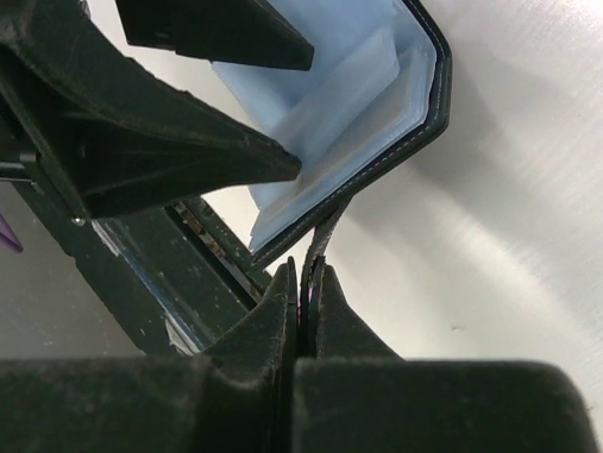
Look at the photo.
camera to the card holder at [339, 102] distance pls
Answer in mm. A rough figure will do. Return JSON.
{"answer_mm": 180}

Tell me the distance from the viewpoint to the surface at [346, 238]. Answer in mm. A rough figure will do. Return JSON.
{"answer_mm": 242}

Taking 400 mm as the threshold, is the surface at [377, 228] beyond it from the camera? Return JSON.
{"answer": false}

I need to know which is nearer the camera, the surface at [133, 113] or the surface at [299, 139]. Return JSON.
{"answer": "surface at [133, 113]"}

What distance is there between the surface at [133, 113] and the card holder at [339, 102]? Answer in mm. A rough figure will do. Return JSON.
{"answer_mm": 85}

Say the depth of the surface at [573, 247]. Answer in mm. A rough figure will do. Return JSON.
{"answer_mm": 180}

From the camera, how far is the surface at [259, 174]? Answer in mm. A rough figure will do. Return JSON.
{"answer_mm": 179}

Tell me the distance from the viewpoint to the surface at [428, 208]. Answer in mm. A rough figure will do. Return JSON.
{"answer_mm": 211}

